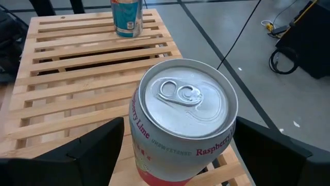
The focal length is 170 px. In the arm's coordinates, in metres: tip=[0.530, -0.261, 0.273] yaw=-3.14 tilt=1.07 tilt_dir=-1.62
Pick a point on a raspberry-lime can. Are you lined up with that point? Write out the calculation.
Raspberry-lime can: at (184, 121)
Spot straight below the gripper: (179, 122)
Offset right in the image ≈ -0.004 m
Offset up in the image ≈ -0.016 m
Image right, in the arm's axes = (cos(yaw), sin(yaw)) = (cos(-3.14), sin(-3.14)) = (-1.000, -0.002)
Image up, in the arm's axes = (-sin(yaw), cos(yaw)) = (0.002, -1.000)
Move = offset right × image right + offset up × image up = -0.004 × (-1.000, -0.002) + (-0.016) × (0.002, -1.000) = (0.004, 0.016) m
Target = tip + move = (0.530, -0.261) + (0.004, 0.016) = (0.534, -0.245) m
Distance to move = √(0.004² + 0.016²) = 0.016 m
Lined up (within 0.02 m)? 0.016 < 0.02, so yes
